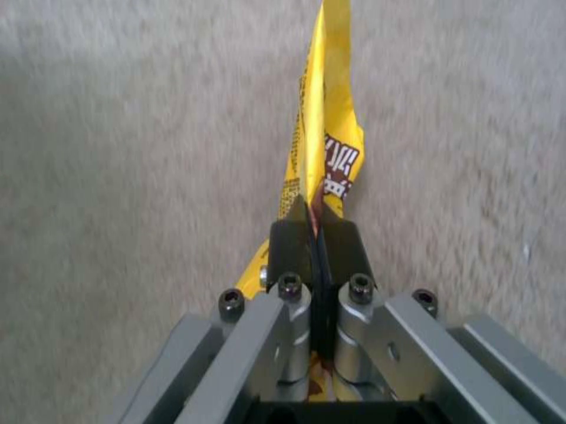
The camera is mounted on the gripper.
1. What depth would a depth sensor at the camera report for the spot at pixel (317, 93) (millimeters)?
126 mm
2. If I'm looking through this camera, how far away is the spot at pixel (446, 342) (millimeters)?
69 mm
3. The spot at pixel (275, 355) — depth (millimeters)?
80 mm
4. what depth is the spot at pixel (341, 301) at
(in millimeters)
93 mm
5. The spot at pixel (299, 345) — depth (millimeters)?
92 mm
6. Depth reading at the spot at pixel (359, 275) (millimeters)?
98 mm
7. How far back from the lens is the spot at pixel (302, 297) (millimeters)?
95 mm
